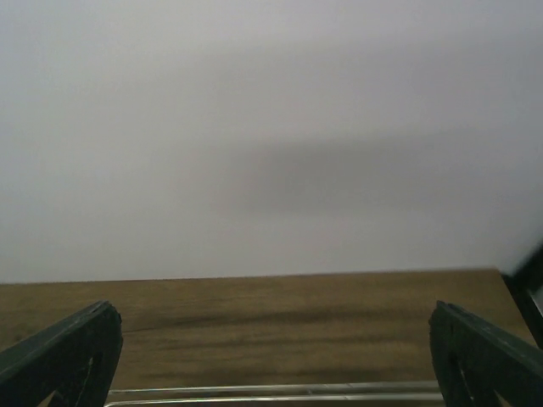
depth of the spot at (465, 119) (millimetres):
309
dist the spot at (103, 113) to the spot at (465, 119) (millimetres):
339
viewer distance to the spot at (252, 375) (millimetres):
430
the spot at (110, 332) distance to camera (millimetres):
90
